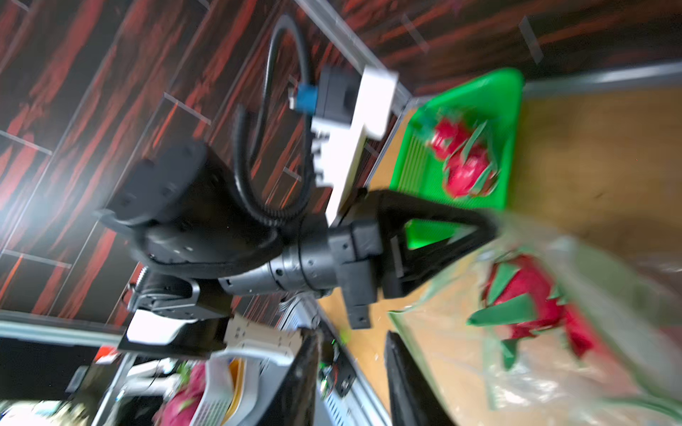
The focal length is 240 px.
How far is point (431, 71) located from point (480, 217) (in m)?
0.679

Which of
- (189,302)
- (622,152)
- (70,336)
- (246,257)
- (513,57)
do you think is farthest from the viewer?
(70,336)

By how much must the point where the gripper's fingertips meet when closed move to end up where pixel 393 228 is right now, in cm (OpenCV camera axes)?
(3.1, -4.0, 6.4)

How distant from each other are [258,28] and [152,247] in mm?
708

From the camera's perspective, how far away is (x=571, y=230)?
15.22 inches

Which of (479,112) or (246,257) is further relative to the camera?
(479,112)

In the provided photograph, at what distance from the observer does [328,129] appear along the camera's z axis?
15.1cm

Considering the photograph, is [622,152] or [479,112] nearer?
[622,152]

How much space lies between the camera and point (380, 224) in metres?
0.142

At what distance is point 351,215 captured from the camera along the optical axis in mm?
146

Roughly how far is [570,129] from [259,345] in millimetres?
712

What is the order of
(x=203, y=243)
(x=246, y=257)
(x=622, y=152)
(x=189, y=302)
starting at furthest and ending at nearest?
(x=622, y=152) → (x=189, y=302) → (x=246, y=257) → (x=203, y=243)

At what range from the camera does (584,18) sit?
15.26 inches

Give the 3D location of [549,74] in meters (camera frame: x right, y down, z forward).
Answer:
(0.437, -0.274, 0.510)

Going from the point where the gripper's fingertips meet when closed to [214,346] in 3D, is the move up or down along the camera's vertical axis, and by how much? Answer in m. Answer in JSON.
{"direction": "down", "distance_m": 0.155}

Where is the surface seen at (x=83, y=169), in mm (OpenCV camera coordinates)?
(-613, -91, 557)

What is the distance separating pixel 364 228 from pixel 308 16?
2.599 feet

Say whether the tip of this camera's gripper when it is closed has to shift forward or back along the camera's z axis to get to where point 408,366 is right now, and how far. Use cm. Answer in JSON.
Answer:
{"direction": "back", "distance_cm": 2.0}

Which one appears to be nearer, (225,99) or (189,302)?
(189,302)

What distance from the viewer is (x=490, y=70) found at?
58.3 centimetres

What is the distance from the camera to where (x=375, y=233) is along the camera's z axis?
135 millimetres

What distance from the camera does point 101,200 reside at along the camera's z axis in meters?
0.587

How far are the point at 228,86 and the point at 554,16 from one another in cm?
71.9

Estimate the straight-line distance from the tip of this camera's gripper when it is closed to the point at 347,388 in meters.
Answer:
0.595

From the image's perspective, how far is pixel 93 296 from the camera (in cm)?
63.0

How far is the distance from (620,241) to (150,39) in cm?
96.7

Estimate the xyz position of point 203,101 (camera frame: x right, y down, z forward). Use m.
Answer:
(-0.377, -0.272, 0.633)
